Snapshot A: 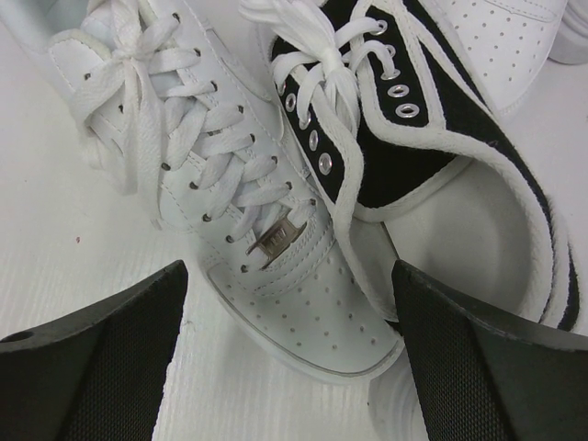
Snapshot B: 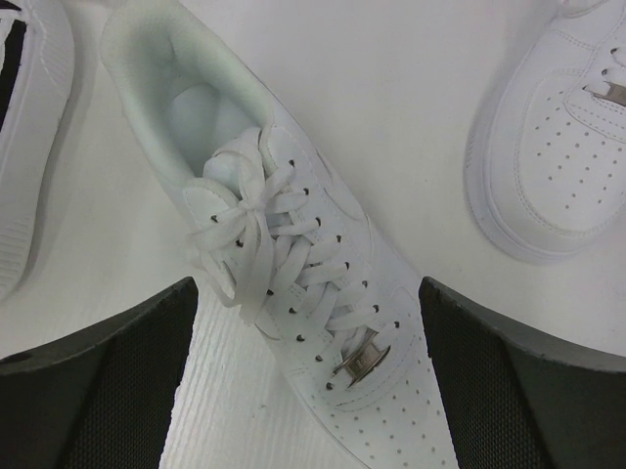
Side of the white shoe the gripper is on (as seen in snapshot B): right
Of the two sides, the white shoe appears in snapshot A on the right.
